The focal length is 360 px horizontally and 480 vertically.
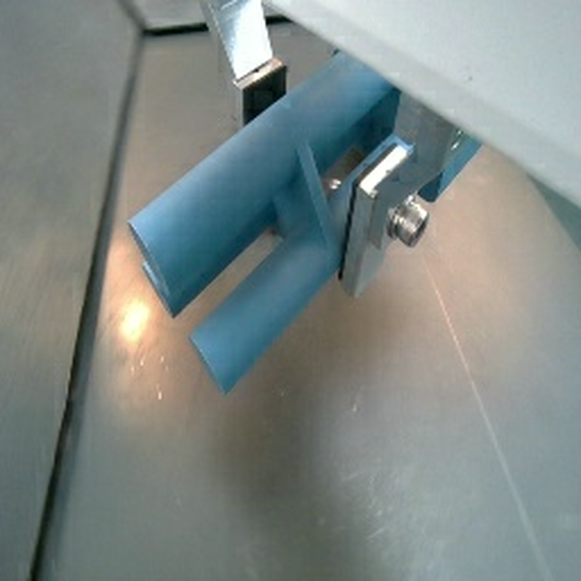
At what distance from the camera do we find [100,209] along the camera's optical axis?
29.0 cm

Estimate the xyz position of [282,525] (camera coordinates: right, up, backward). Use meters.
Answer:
(-0.001, -0.092, -0.186)

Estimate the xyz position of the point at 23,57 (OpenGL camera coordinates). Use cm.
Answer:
(-22.0, 14.9, -29.9)

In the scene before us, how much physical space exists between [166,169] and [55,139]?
89 mm

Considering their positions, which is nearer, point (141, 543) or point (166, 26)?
point (141, 543)

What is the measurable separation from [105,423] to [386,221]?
192 millimetres

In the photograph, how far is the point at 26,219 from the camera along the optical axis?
0.789 ft

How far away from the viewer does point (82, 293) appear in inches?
9.75

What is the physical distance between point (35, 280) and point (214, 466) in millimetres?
148

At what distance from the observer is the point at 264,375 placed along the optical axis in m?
0.227

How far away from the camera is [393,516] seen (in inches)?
7.35

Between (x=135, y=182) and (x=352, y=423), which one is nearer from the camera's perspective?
(x=352, y=423)

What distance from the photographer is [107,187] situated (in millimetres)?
311

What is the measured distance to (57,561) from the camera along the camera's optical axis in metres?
0.180

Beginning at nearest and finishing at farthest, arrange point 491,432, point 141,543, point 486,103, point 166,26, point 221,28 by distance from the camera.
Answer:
1. point 486,103
2. point 221,28
3. point 141,543
4. point 491,432
5. point 166,26

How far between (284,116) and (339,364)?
0.466 ft

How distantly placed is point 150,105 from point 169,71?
0.055 m

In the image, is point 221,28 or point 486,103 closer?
point 486,103

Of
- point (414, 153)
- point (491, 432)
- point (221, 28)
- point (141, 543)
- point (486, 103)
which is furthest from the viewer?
point (491, 432)

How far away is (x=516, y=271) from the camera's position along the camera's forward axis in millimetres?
263

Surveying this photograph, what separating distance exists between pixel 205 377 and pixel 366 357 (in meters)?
0.105

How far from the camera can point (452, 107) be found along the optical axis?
0.210ft

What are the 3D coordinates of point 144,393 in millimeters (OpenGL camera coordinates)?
(-88, -48, -223)
